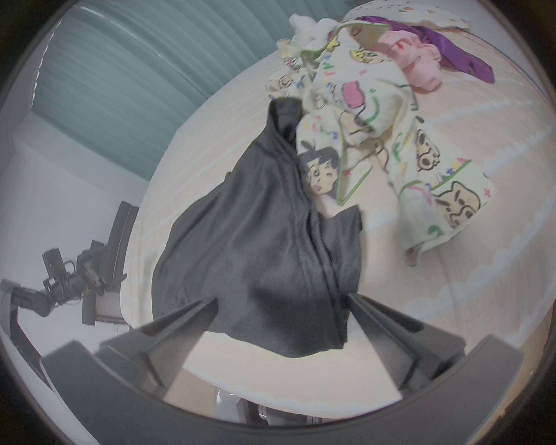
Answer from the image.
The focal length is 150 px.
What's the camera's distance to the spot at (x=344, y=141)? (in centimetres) 11.3 cm
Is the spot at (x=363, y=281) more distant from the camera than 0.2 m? No
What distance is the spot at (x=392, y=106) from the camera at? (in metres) 0.071 m
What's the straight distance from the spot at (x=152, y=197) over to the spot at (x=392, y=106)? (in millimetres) 826 mm
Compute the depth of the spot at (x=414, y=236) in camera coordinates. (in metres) 0.067 m
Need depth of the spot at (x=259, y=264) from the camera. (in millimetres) 126 mm
